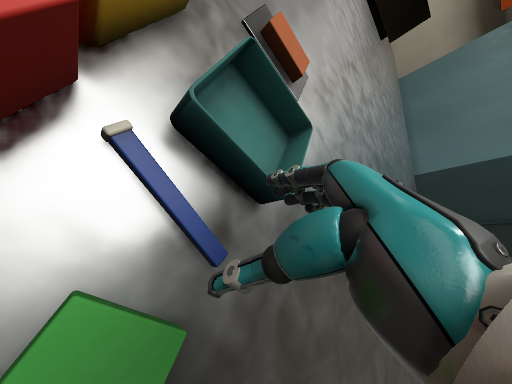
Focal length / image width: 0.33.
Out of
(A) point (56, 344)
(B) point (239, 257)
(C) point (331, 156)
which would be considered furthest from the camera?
(C) point (331, 156)

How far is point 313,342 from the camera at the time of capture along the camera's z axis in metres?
0.23

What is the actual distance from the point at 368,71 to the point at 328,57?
22.19 inches

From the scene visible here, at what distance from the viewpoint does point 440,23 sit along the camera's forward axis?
2.60 metres

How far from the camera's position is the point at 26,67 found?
8.8cm

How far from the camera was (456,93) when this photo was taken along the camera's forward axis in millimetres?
1512

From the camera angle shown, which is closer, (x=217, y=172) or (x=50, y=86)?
(x=50, y=86)

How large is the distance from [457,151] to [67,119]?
1.84 metres

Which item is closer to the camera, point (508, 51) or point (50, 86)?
point (50, 86)

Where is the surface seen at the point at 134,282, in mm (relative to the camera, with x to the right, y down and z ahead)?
(-81, 60, 124)

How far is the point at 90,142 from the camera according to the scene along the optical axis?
12.3 cm

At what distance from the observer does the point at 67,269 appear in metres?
0.10

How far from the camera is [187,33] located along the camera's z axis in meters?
0.20

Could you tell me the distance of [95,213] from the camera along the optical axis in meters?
0.12

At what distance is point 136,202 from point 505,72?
7.891 feet

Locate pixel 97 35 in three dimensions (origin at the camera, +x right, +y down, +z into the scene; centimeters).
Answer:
(-10.6, -10.5, 12.5)

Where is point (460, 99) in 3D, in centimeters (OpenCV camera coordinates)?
(159.4, -72.1, 145.3)

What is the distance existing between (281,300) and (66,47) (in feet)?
0.86

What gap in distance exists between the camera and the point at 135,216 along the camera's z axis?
13.2 cm

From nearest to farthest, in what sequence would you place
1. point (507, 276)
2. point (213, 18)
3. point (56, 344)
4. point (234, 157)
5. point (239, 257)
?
1. point (507, 276)
2. point (56, 344)
3. point (234, 157)
4. point (239, 257)
5. point (213, 18)

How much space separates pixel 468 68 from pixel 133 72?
101.29 inches

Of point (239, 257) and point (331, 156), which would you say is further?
point (331, 156)

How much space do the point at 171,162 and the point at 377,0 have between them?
7.286 ft
